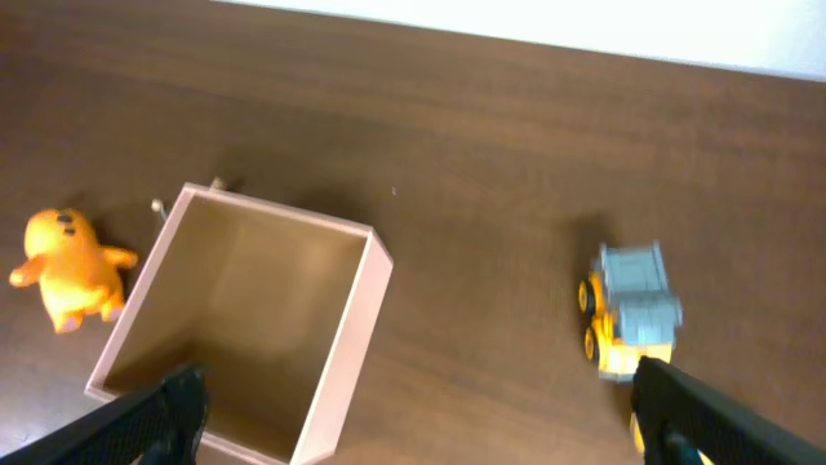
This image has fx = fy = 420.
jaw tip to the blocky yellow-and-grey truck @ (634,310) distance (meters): 0.280
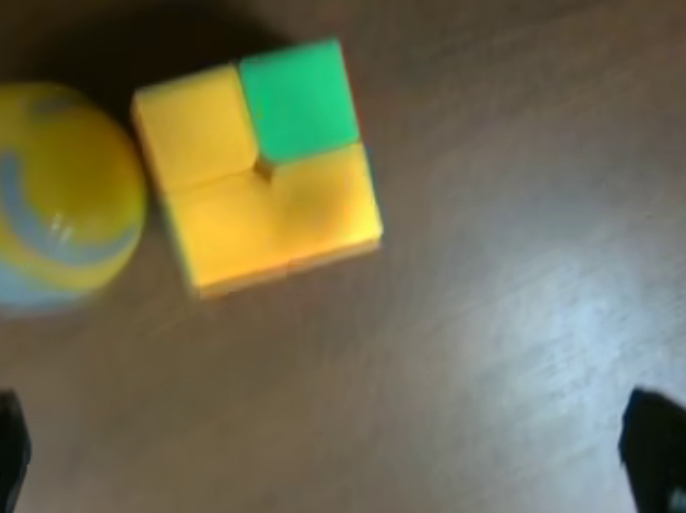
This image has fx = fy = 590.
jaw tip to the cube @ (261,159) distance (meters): 0.064
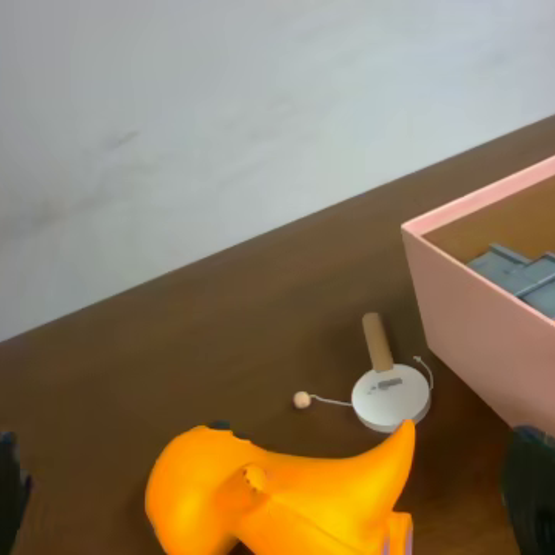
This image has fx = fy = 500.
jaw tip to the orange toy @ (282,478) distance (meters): 0.148
